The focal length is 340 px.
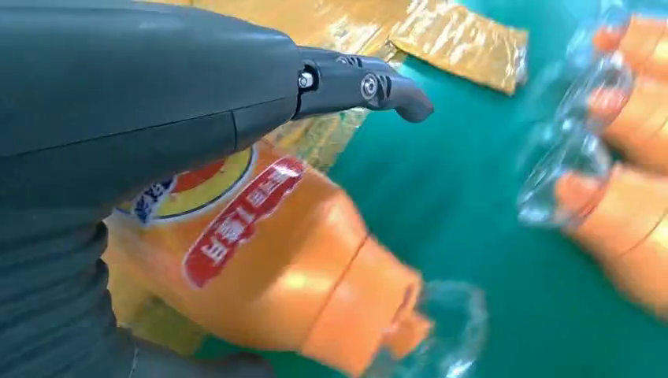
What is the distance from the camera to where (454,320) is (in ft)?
0.565

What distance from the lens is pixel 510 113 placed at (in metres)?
0.283

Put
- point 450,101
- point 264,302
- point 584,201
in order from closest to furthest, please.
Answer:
1. point 264,302
2. point 584,201
3. point 450,101

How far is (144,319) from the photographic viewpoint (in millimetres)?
150

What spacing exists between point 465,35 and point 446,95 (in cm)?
9.2

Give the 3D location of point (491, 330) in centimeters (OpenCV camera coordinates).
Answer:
(7.8, 7.2, 17.3)

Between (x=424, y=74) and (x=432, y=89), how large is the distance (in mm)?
20

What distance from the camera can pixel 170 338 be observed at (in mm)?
148

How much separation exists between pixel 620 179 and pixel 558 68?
0.682ft

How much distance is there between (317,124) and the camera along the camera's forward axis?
0.236 metres

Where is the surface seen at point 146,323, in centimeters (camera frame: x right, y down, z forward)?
(-8.6, 5.9, 14.9)

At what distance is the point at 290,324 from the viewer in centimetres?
11.1

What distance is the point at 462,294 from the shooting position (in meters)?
0.182

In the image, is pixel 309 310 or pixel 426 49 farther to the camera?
pixel 426 49

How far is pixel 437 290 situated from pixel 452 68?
0.206 metres

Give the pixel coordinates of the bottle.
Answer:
(261, 261)

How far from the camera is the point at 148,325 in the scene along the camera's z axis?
0.149 m

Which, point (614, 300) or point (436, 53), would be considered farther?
point (436, 53)
